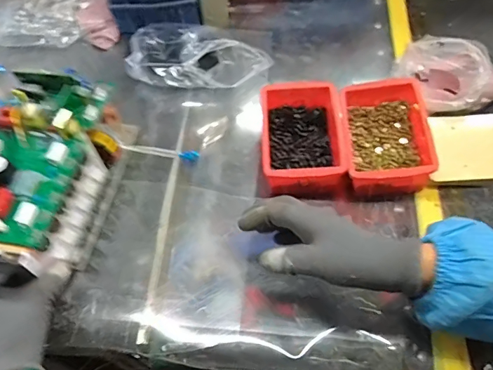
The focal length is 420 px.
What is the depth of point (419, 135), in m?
0.497
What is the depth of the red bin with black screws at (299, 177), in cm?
54.2
